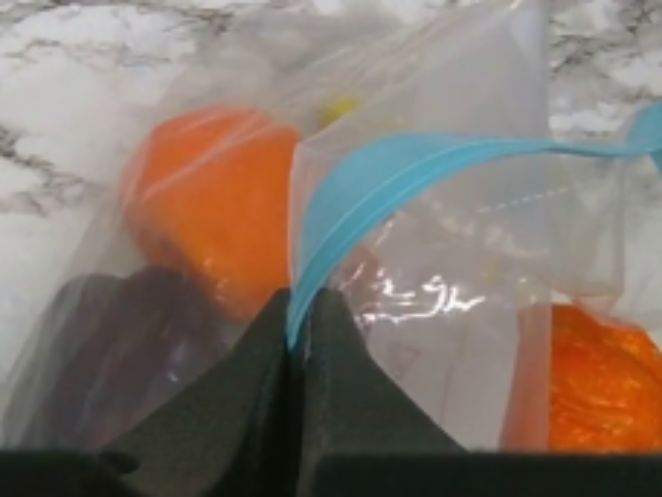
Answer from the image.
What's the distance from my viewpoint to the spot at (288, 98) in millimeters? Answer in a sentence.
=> It's roughly 310 millimeters from the lens.
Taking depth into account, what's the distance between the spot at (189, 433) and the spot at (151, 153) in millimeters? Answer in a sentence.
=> It comes to 220 millimeters.
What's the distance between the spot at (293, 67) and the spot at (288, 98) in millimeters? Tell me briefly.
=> 17 millimeters
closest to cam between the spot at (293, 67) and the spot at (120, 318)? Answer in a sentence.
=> The spot at (120, 318) is closer.
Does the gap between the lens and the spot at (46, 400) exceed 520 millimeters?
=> Nope.
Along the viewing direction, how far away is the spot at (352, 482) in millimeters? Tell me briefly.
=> 34 millimeters.
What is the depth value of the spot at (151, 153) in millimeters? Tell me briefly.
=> 291 millimeters from the camera.
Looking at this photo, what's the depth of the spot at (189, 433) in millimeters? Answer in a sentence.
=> The depth is 83 millimeters.
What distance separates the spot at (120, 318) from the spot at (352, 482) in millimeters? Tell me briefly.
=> approx 253 millimeters
